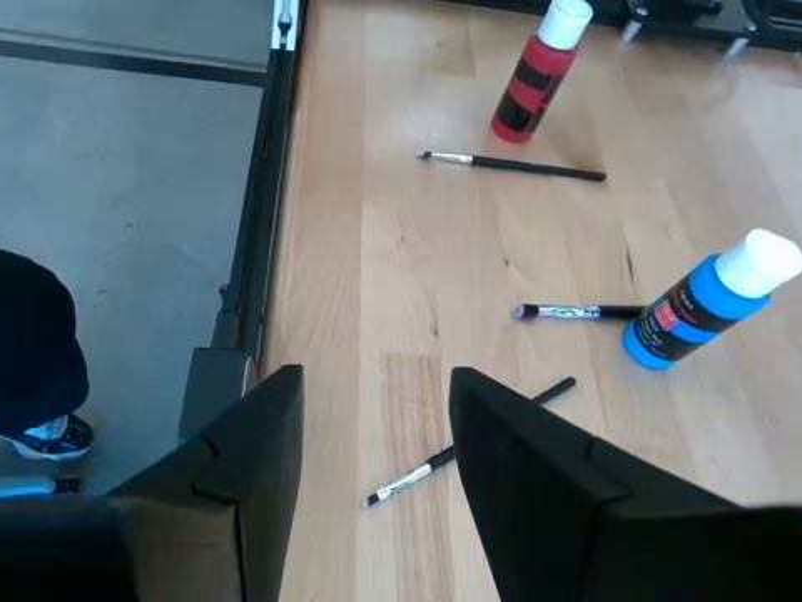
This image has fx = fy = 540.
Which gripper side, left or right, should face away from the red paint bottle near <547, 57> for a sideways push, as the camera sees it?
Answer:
left
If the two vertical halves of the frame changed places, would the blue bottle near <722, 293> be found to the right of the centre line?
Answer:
no
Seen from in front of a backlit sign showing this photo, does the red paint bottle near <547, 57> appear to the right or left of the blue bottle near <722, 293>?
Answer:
left
